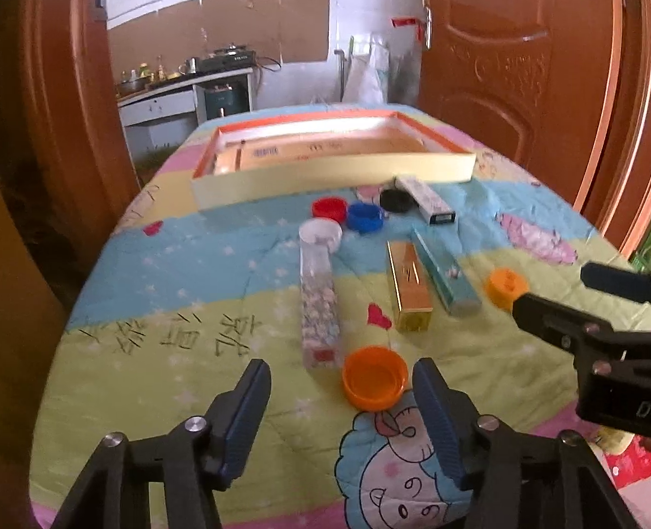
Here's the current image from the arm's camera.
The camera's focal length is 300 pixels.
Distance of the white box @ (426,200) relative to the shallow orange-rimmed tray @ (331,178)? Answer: 0.091 metres
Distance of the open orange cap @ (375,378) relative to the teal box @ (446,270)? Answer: 0.087 metres
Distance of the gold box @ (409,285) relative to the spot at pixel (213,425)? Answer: 0.124 metres
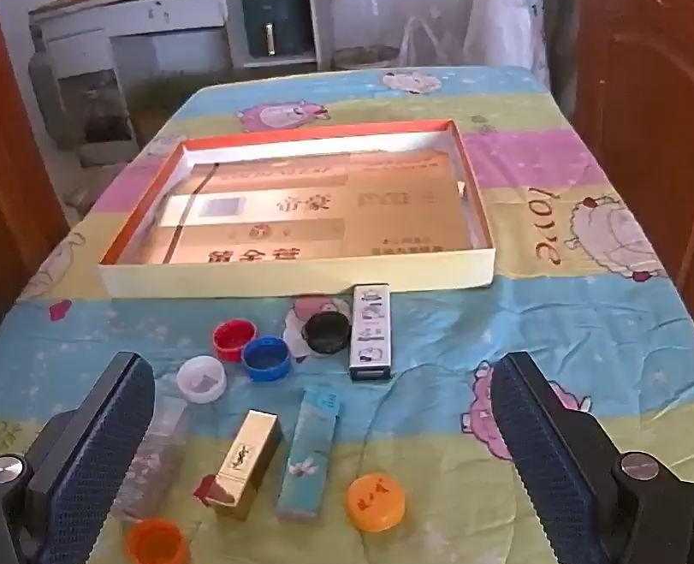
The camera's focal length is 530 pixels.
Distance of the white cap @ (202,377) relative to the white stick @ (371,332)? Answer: 0.111 metres
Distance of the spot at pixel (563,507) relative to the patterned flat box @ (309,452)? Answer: 0.205 metres
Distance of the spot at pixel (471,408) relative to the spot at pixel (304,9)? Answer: 1.794 metres
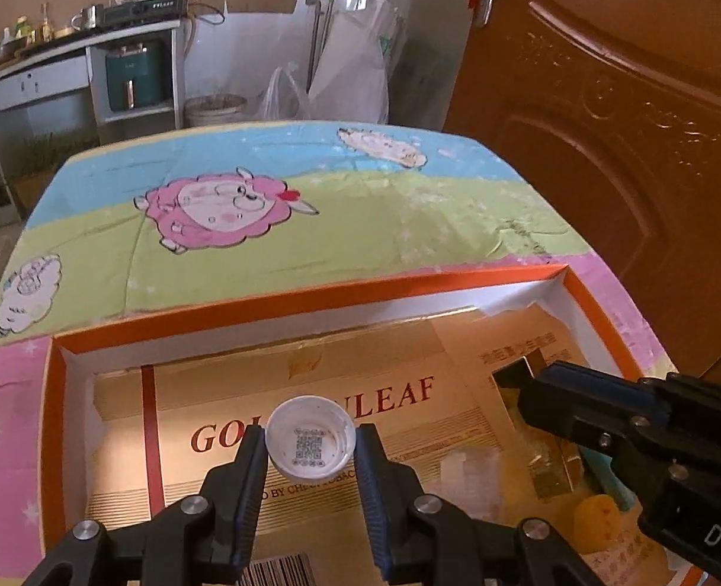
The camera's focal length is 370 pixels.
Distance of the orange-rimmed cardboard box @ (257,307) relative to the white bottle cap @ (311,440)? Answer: 0.062 metres
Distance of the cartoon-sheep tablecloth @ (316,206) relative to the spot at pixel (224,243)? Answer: 0.077 metres
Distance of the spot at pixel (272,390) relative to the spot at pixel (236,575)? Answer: 0.096 metres
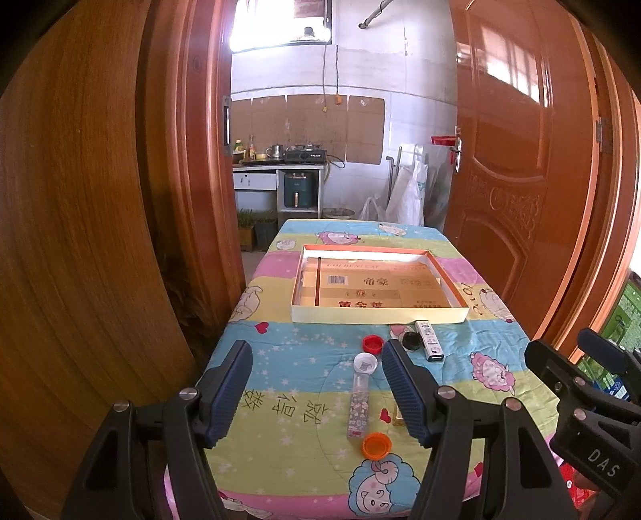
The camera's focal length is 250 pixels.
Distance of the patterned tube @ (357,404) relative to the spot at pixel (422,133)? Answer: 2.388 metres
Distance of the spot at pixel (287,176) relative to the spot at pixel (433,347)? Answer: 1.795 metres
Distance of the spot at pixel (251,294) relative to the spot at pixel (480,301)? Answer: 0.455 metres
